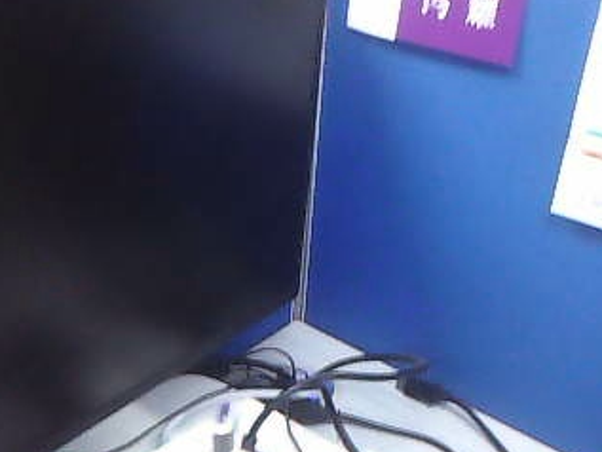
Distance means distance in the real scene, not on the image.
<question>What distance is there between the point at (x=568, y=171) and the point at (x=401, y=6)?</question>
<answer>I'd say 21.5cm.</answer>
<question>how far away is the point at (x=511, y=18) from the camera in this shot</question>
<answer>72.5cm.</answer>
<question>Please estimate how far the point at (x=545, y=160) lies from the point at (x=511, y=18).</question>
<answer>Approximately 12.7cm.</answer>
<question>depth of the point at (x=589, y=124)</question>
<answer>That's 71.1cm.</answer>
